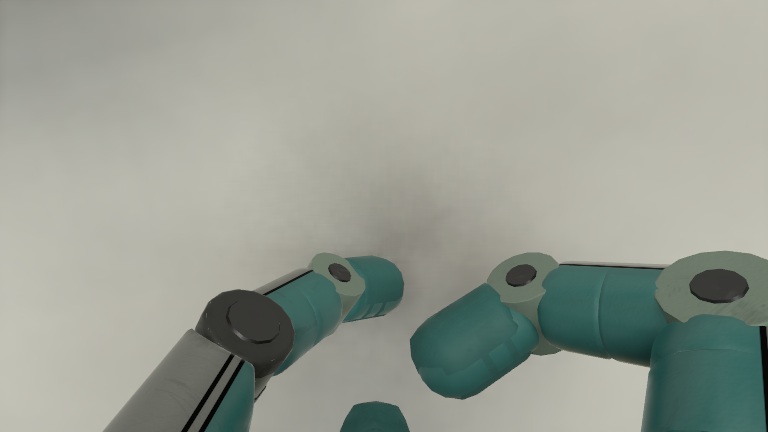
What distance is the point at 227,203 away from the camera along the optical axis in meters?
0.140

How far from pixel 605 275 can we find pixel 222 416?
0.229 ft

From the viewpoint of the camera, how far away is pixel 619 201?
139 millimetres

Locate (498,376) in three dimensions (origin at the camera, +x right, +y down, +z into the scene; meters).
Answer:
(0.024, 0.033, 0.089)

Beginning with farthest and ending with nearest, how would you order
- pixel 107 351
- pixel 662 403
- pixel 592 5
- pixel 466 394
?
1. pixel 107 351
2. pixel 592 5
3. pixel 466 394
4. pixel 662 403

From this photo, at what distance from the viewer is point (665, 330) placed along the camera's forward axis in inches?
2.63

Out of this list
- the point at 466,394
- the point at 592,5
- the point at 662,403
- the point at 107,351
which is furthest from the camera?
the point at 107,351

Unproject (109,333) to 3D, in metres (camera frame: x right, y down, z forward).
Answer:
(-0.107, 0.046, 0.166)

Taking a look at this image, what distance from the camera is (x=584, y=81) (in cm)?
12.2

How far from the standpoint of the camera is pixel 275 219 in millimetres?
143

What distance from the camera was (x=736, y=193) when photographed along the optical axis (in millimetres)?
138

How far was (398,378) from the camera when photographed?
0.175 m

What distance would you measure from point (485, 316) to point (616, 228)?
82 millimetres

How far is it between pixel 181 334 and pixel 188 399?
0.118 m

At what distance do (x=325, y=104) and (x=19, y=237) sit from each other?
0.117m

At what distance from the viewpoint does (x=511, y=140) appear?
13.0 cm

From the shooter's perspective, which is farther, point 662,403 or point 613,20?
point 613,20

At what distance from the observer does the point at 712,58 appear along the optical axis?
0.392 ft

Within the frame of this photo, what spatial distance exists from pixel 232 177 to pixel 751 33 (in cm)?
15.5

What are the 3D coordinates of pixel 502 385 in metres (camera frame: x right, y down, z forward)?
(0.049, 0.070, 0.177)

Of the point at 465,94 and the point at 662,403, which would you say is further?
the point at 465,94

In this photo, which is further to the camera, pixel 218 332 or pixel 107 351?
pixel 107 351

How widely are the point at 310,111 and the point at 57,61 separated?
7.2cm
